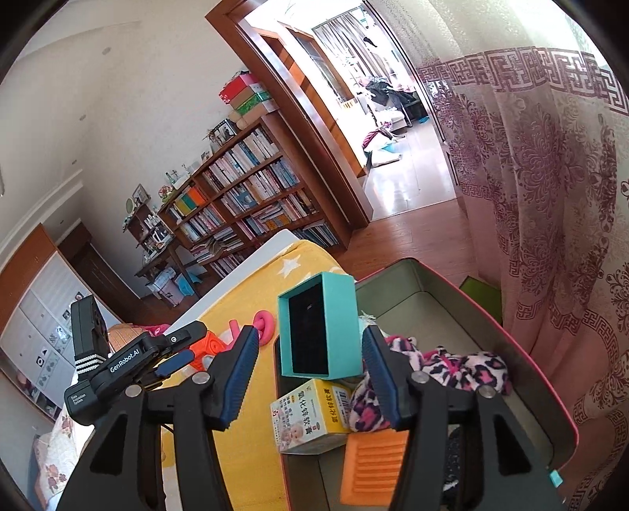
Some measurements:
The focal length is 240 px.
Which is farther away in this picture, the orange block at (374, 467) or the medicine carton at (311, 416)? Return JSON.
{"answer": "medicine carton"}
Does the camera see the leopard scrunchie at (452, 365) at a greater distance than the spot at pixel (497, 197)? Return JSON.
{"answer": false}
What is the distance between the camera and the spot at pixel (276, 283)? Report lengths in cm. Return JSON.
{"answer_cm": 48.8}
What is the depth separation between the spot at pixel (297, 275) and the spot at pixel (131, 234), the farther of the two? Report lengths in cm. Return JSON.
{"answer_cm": 222.8}
Please report the distance between the lens and the spot at pixel (166, 318). Report lengths in cm. Return JSON.
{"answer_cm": 294.2}
From this vantage point, how far off is the spot at pixel (294, 442)? Report lengths in cm. Return JSON.
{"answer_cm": 13.5}
What's the distance from my viewpoint to the spot at pixel (358, 111)? Report lengths in cm. Return JSON.
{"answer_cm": 340.3}
